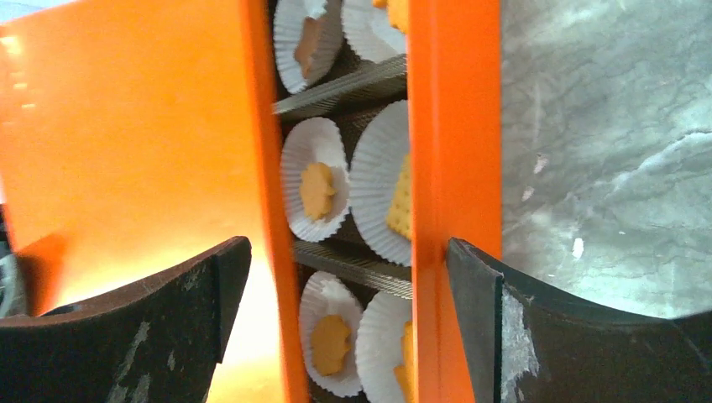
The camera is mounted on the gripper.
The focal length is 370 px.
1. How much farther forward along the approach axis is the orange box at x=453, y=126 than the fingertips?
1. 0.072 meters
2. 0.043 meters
2
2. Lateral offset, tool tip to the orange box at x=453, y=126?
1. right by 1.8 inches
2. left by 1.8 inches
1
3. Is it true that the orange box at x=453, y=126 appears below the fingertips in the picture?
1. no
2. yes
1
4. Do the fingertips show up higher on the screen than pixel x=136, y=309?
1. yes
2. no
1
